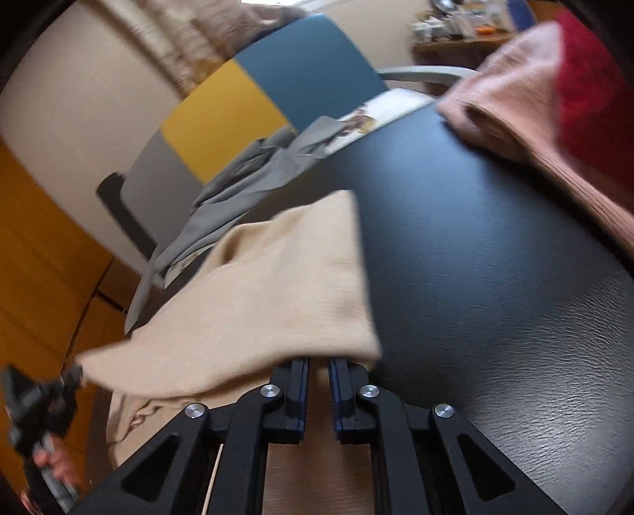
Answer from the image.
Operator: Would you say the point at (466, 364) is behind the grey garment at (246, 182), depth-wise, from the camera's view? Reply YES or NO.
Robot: NO.
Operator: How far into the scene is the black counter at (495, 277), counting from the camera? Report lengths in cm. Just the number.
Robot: 10.9
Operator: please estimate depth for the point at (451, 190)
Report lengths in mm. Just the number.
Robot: 161
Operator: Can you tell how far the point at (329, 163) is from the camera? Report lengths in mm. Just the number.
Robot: 308
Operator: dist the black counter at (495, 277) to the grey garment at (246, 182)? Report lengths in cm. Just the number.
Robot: 69.8
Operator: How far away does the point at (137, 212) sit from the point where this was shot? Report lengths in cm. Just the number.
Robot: 83.7
